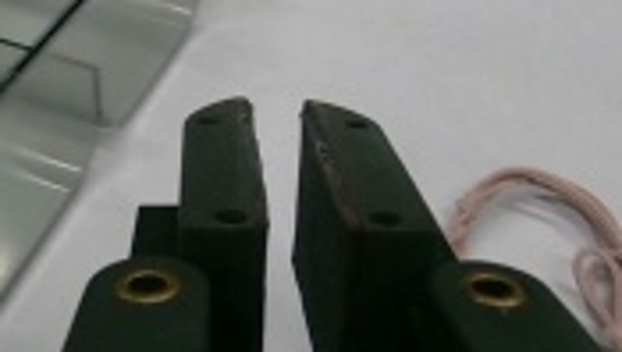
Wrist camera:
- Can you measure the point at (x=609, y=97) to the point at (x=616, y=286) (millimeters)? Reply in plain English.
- Measured point to point, the point at (x=609, y=97) and the point at (x=616, y=286) are 61 mm apart.
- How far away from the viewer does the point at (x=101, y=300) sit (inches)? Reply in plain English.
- Seen from the camera, the point at (x=101, y=300) lies at a depth of 2.7 in.
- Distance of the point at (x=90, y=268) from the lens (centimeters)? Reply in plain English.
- The point at (x=90, y=268) appears at a camera distance of 14.9 cm.
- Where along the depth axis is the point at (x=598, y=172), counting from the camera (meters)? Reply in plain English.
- From the lens, the point at (x=598, y=172) is about 0.186 m away.
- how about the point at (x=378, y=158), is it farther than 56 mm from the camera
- yes
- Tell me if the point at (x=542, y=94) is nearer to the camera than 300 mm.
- yes
